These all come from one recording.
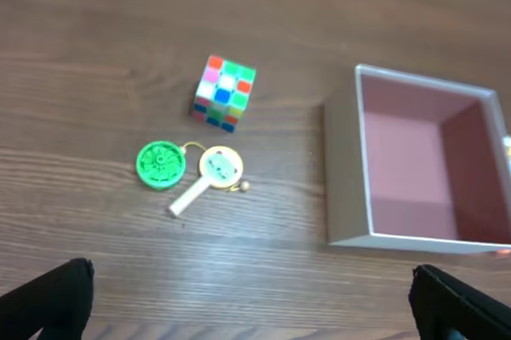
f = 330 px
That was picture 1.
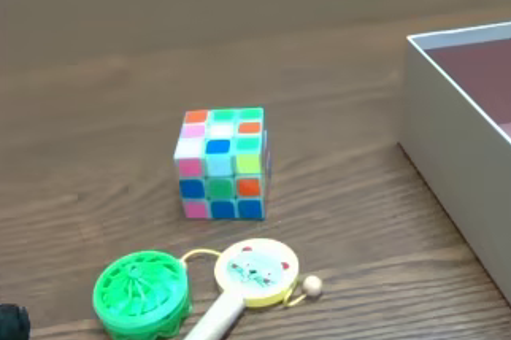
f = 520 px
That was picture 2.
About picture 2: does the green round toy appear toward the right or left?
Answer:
left
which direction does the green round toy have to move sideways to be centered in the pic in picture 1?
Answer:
right
